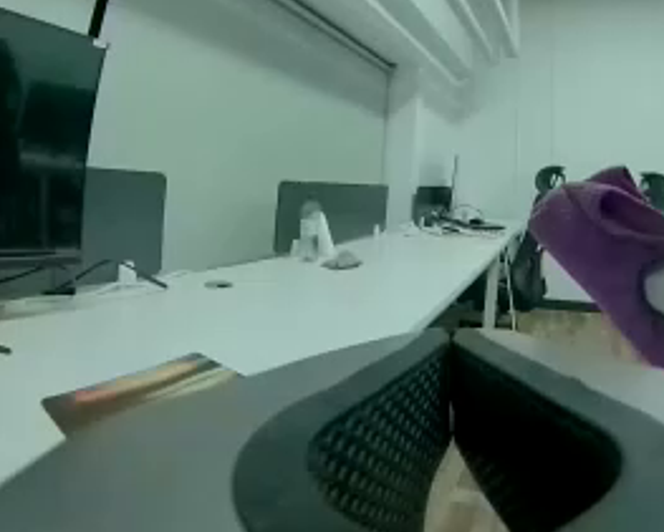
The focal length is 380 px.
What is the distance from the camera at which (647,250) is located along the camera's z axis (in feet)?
0.449

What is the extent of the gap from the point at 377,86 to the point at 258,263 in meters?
1.484

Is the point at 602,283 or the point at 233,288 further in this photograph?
the point at 233,288

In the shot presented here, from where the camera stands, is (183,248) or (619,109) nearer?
(183,248)

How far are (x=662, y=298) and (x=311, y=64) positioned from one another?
69.62 inches

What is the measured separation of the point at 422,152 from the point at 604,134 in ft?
5.040

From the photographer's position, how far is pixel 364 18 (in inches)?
62.10

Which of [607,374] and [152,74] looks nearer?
[607,374]

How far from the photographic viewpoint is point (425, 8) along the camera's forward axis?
5.858 ft

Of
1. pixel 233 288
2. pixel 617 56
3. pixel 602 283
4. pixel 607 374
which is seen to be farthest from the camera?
pixel 617 56

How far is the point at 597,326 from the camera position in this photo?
92.23 inches

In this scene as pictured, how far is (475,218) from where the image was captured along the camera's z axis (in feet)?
7.732

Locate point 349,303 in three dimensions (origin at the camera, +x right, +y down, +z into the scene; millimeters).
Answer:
(38, 85, 882)

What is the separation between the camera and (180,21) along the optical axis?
1055 mm

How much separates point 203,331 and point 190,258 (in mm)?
710

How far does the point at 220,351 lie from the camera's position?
62.8 cm

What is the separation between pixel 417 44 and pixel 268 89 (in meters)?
1.128

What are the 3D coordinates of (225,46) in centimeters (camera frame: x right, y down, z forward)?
(-41.5, -73.9, 122.3)

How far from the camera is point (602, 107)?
7.519 ft

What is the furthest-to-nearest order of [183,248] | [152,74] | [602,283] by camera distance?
1. [183,248]
2. [152,74]
3. [602,283]

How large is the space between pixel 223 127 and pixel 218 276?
58.2 cm

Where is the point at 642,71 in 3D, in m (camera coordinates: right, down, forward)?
(2.402, -1.417, 2.041)

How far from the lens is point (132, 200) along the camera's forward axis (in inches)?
32.56
